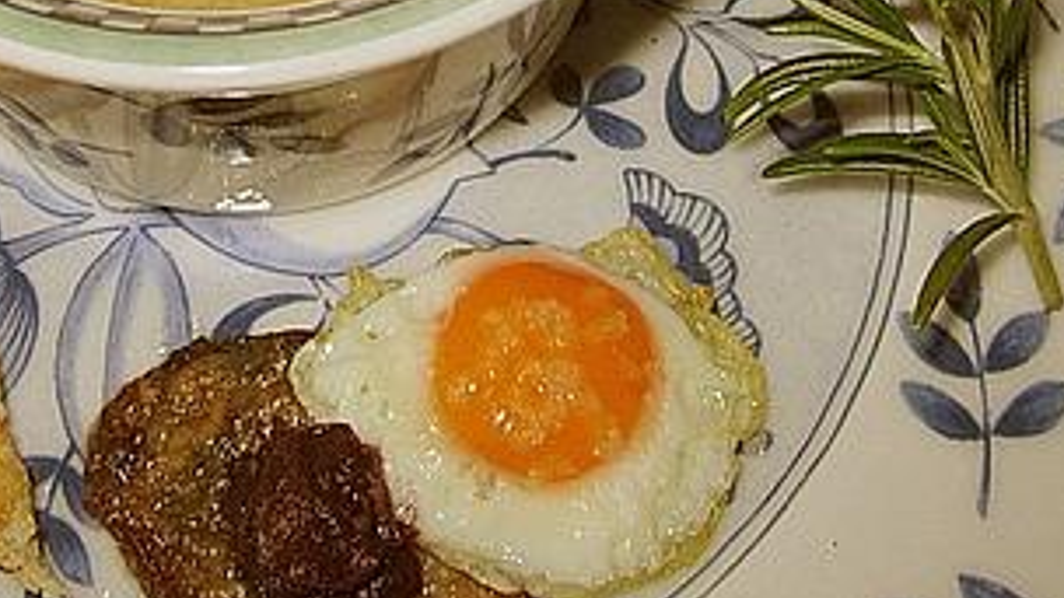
To pick up the egg yolk, how wide is it across (cm)?
I'd say 2.7 cm.
Give me the depth of the egg yolk. (in cm)
The egg yolk sits about 38.3 cm away.
What's the grasp width for the fried egg (cm)?
Probably around 5.5 cm.
Please report the distance between the lens and the fried egg. (in cm)
Estimated at 38.2 cm.
